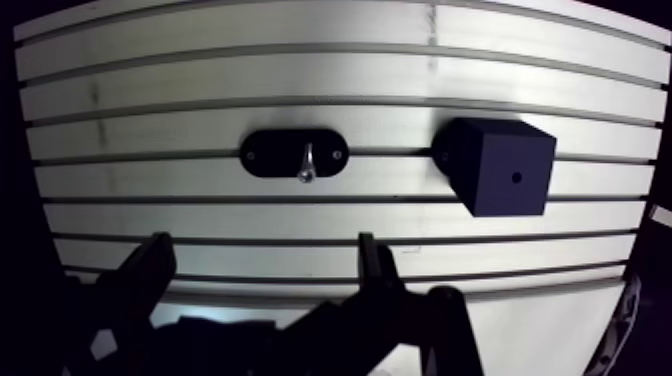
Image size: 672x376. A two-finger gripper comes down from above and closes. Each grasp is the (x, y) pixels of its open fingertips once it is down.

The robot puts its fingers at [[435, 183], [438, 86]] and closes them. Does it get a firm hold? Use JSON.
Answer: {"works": false, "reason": "misses"}

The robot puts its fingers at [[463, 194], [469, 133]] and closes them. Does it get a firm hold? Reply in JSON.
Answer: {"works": false, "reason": "too_narrow"}

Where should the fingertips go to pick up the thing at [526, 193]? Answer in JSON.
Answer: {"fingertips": [[459, 208], [485, 116]]}

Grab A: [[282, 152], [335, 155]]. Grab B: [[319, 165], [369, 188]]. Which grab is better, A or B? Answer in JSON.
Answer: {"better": "A", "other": "finger_hits_object"}

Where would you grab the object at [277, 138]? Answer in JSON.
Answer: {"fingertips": [[294, 193], [308, 122]]}

